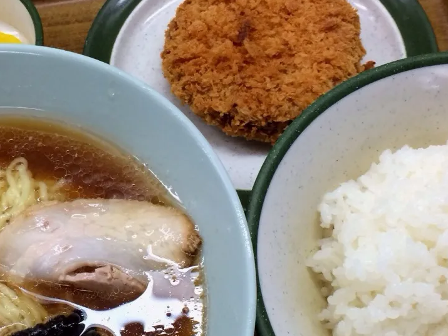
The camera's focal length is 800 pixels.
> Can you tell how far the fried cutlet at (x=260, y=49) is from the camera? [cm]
37.3 centimeters
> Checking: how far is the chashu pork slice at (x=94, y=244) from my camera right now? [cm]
30.4 centimeters
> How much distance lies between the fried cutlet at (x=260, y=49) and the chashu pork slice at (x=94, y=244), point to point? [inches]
5.3 inches
